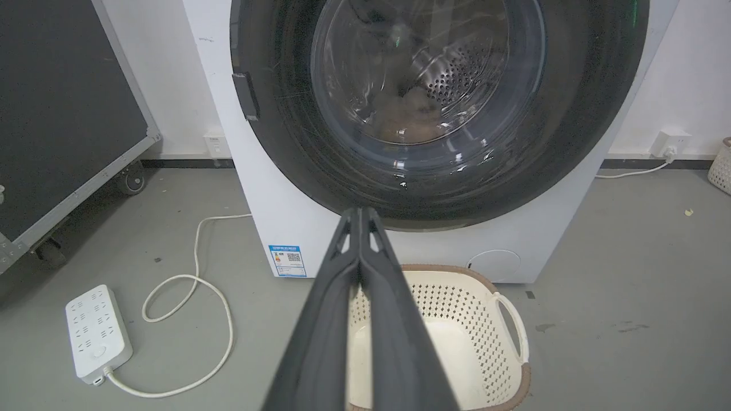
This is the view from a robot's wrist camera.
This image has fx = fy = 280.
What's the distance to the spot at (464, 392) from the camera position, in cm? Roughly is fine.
49 centimetres
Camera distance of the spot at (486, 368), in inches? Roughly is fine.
19 inches
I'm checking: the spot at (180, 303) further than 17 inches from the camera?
yep
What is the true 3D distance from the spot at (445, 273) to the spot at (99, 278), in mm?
915 millimetres
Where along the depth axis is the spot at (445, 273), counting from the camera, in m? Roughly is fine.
0.53 metres
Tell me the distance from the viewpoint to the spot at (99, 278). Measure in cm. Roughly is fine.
74 centimetres
